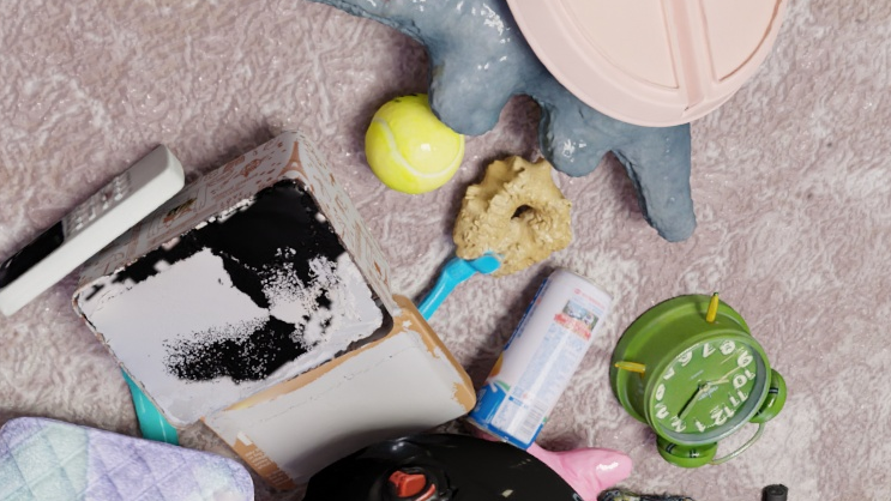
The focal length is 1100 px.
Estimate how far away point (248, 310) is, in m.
0.707
